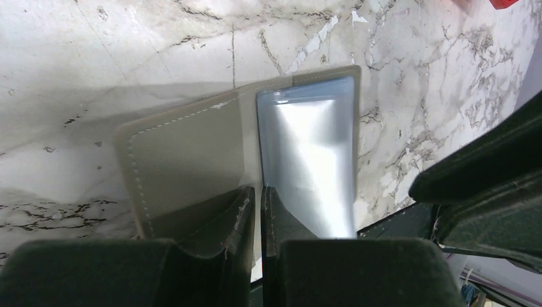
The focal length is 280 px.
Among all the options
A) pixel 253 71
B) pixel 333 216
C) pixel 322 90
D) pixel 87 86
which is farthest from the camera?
pixel 333 216

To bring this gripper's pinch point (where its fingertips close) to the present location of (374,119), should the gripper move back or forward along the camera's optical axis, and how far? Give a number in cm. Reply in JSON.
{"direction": "forward", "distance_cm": 7.8}

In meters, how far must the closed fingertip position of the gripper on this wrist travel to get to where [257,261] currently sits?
0.059

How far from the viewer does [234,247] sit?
71 mm

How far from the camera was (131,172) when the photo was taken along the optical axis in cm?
11.4

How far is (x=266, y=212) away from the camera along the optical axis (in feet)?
0.343

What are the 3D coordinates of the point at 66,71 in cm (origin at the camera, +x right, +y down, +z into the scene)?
(-7.0, -2.8, 9.2)

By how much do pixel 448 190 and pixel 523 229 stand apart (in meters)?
0.028

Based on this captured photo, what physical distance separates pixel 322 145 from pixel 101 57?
0.419ft

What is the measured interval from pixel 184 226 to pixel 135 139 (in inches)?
1.97

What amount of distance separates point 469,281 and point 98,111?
0.877m

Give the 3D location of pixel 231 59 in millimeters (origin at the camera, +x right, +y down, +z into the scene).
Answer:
(-20, -45, 130)

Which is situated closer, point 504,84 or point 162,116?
point 162,116

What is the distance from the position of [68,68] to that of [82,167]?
0.036 m

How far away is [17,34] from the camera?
8.2 centimetres

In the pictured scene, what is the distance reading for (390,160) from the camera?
0.269 meters

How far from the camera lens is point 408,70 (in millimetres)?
241

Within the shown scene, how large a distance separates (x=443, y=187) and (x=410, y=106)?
168 mm

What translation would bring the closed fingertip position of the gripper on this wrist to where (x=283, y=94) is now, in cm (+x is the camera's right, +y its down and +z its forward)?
(1.3, -5.3, 0.5)

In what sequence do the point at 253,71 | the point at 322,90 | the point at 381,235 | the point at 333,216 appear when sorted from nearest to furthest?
the point at 253,71
the point at 322,90
the point at 333,216
the point at 381,235

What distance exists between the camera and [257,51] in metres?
0.138

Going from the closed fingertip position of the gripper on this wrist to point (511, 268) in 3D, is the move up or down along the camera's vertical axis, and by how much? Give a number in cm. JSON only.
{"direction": "down", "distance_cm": 24.1}

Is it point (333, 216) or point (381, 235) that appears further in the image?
point (381, 235)

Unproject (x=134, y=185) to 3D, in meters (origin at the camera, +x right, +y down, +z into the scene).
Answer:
(-0.059, 0.012, 0.116)

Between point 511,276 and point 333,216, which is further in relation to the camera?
point 511,276

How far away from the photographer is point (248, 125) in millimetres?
146

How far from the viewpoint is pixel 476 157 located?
112 mm
